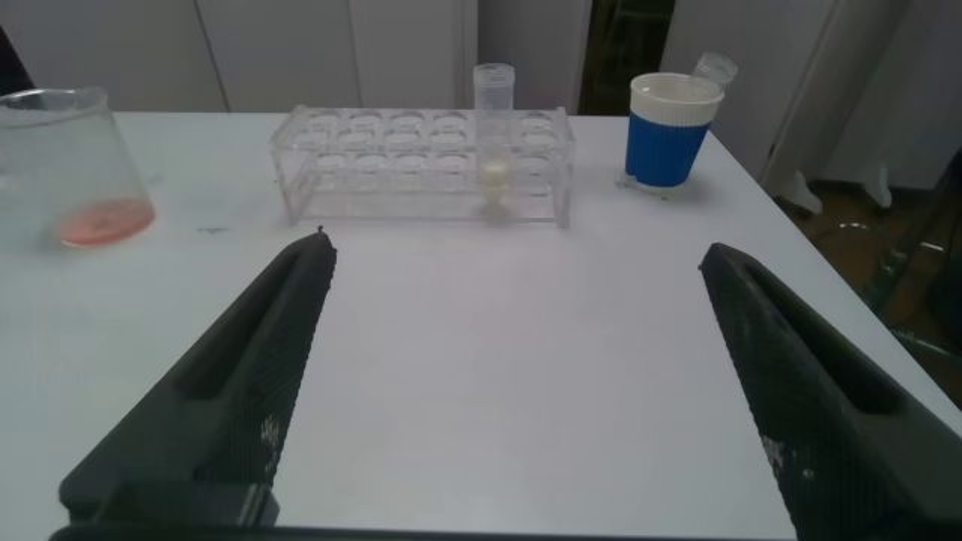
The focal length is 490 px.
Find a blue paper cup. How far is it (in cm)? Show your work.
Pixel: (669, 137)
Edge pixels: (670, 188), (678, 74)
Apparent span = sqrt((678 - 670)^2 + (188 - 74)^2) = 114 px
Actual span ≈ 10.3 cm
Distance = focal length * actual span / apparent span = 490 * 10.3 / 114 = 44.3 cm
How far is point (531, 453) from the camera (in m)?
0.254
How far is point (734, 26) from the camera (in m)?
1.341
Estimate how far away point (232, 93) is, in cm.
138.0
